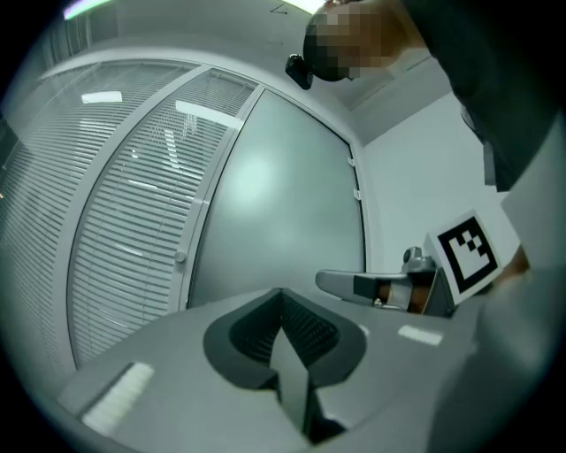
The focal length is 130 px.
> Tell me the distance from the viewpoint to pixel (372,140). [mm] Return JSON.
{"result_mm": 996}
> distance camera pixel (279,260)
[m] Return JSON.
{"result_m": 0.45}
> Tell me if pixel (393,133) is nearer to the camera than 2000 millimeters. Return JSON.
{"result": true}
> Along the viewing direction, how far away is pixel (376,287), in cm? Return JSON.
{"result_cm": 10}
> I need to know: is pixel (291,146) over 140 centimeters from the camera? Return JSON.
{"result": false}
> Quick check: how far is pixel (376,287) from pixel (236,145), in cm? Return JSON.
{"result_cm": 59}
